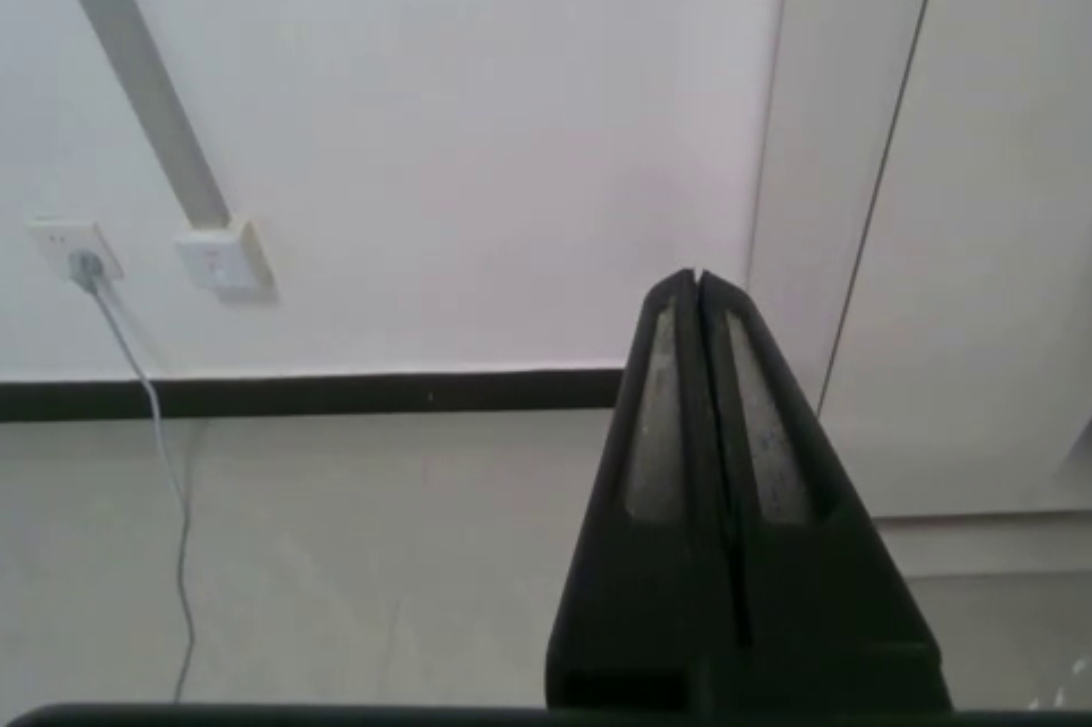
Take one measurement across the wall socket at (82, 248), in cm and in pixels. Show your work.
Actual size ≈ 6.9 cm
Edge pixels: (36, 246), (110, 250)
Apparent size = sqrt((110 - 36)^2 + (250 - 246)^2) = 74 px
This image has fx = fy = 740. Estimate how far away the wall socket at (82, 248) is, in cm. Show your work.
Distance from the camera = focal length * actual size / apparent size = 740 * 6.9 / 74 = 69.0 cm
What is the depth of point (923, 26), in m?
0.365
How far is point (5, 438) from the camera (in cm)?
86.2
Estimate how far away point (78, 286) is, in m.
0.751
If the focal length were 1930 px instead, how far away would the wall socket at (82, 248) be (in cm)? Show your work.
Distance from the camera = focal length * actual size / apparent size = 1930 * 6.9 / 74 = 180.0 cm
